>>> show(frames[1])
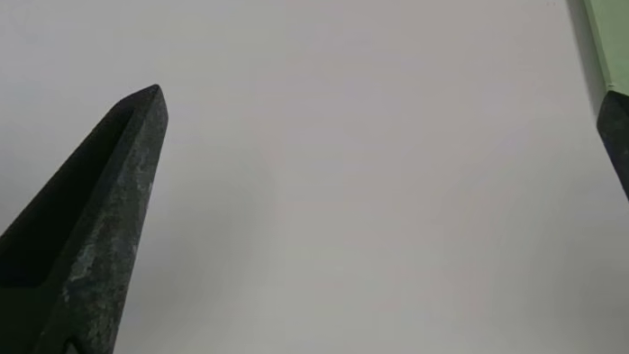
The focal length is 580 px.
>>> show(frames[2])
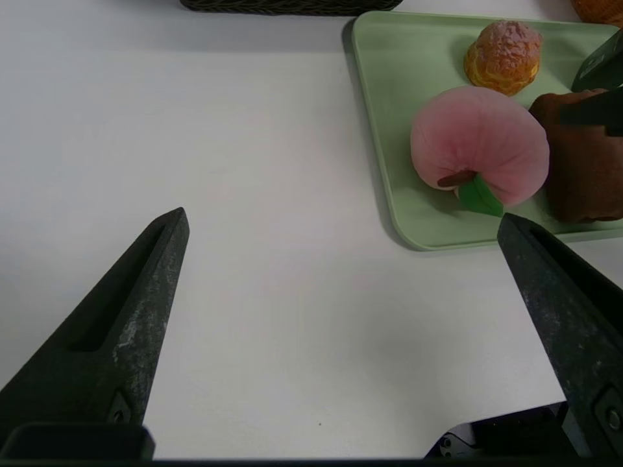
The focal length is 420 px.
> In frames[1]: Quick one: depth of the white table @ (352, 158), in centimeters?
Looks like 33.7 centimetres.
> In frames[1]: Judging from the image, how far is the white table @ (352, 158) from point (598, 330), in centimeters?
It comes to 15.9 centimetres.
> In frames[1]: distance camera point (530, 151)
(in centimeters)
Somewhere near 33.5 centimetres.
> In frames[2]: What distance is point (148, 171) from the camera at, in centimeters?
Point (148, 171) sits about 34.8 centimetres away.
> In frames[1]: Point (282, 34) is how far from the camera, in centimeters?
I'd estimate 36.5 centimetres.
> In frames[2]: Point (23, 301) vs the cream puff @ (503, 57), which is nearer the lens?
Point (23, 301) is nearer.
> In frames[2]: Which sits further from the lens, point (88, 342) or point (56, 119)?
Point (56, 119) is further away.
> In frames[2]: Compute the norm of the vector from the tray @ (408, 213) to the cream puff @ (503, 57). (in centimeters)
About 19.1 centimetres apart.
